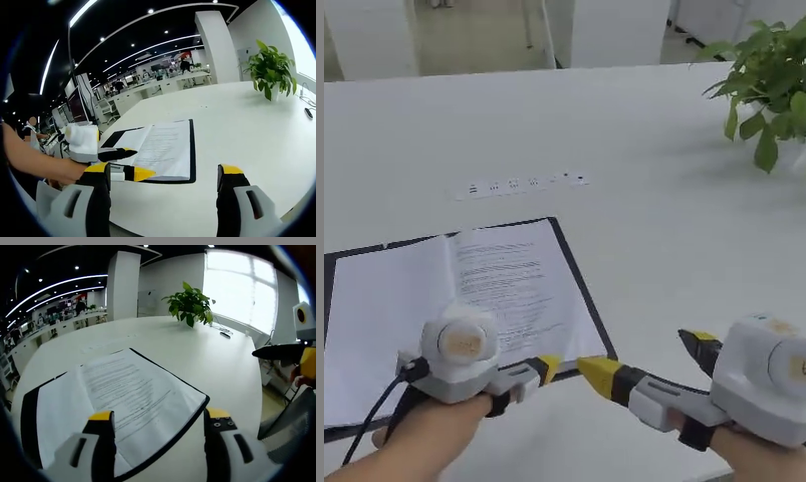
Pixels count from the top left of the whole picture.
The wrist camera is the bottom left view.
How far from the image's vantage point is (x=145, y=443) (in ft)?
0.371

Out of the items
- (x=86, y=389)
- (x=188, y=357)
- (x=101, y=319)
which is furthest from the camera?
(x=101, y=319)

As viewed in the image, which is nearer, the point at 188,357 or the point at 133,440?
the point at 133,440

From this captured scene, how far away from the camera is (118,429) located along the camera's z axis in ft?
0.412

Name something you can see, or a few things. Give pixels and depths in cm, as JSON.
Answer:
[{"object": "plant", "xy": [190, 305], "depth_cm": 63.6}]

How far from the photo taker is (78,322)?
300.7 centimetres

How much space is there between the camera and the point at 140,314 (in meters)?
3.344

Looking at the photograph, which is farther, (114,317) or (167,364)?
(114,317)

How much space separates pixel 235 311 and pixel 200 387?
2233 mm

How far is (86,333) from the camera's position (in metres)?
0.566

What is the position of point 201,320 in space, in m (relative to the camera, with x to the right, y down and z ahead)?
(0.346, -0.352, 0.744)

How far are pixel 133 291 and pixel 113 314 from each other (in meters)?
0.862

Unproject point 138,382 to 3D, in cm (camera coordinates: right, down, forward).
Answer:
(-4.5, 4.1, 22.0)

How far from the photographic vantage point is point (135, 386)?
209mm

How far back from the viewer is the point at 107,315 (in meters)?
2.535

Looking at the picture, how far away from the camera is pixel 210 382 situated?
0.246m

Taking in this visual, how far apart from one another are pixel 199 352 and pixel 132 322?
2.065 feet

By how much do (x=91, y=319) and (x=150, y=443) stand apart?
16.235 ft
